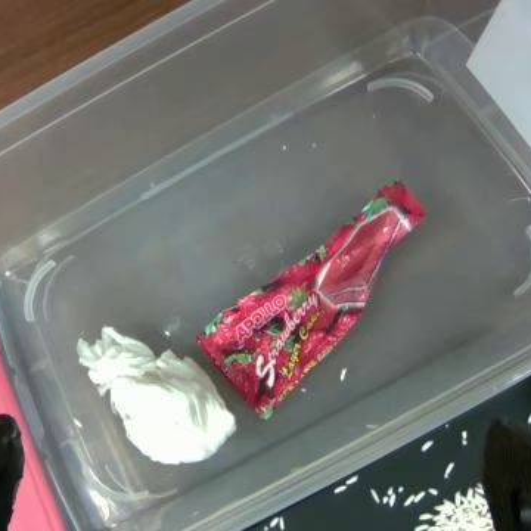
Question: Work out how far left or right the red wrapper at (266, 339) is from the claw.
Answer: Right by 7 millimetres

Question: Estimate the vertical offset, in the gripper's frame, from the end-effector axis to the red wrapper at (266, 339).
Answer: Down by 67 millimetres

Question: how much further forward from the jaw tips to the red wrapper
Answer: 136 millimetres

